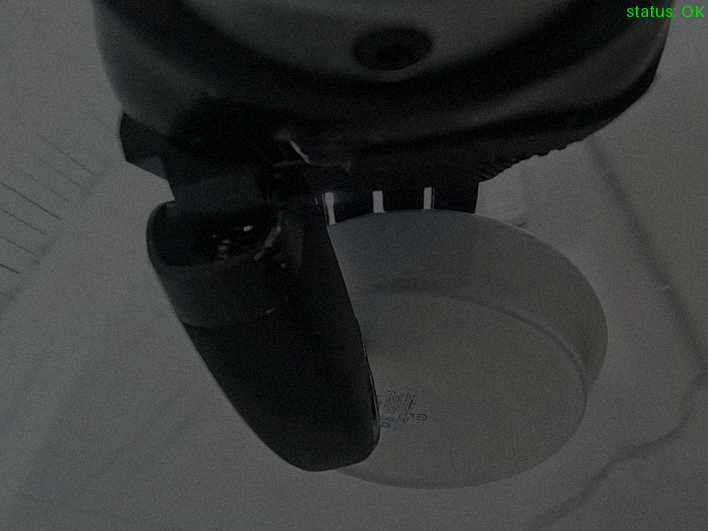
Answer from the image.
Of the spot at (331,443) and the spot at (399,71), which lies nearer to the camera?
the spot at (399,71)
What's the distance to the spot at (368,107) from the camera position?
4.9 cm
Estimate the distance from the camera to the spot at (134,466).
80.3 cm
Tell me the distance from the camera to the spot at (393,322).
10.2 cm
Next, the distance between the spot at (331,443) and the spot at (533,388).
7.4 cm
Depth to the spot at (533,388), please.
11.2 cm
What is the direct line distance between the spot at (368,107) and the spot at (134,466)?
104.1 cm
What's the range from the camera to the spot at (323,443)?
7.7 cm
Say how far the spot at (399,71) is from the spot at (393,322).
7.0 cm
